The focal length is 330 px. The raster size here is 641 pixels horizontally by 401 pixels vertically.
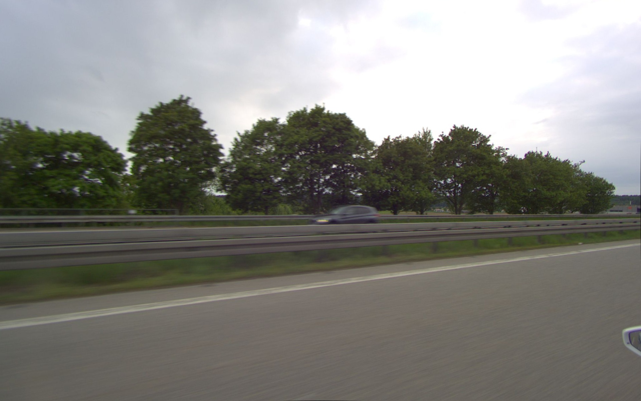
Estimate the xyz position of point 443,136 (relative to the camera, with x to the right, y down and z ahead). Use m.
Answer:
(16.05, -8.52, 43.67)

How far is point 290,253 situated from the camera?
7192 millimetres

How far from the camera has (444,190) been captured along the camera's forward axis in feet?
143

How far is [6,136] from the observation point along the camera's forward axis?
27.2m

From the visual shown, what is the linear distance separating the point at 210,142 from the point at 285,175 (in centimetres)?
666

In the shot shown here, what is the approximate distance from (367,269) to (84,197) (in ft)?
121

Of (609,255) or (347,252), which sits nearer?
(347,252)

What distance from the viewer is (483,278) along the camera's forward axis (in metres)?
6.90

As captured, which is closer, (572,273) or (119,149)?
(572,273)

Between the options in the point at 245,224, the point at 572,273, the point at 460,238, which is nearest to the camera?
the point at 572,273

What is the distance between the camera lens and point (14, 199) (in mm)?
29600

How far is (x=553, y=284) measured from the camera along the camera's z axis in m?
6.51

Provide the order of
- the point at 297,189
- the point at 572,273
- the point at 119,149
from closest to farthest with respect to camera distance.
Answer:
1. the point at 572,273
2. the point at 297,189
3. the point at 119,149

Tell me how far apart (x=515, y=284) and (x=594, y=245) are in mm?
10046

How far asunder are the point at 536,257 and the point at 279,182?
22.1 meters

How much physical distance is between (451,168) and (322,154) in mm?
16908

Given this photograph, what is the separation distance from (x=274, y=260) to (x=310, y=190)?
24.7 metres

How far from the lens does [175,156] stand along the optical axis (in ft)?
84.6

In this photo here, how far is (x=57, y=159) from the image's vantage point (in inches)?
1458

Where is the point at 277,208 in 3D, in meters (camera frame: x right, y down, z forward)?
(-4.22, 0.44, 30.34)

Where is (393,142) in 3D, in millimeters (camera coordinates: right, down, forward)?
(8014, -6533, 37310)

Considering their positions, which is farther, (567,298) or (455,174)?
(455,174)

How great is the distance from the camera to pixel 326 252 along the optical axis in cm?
823
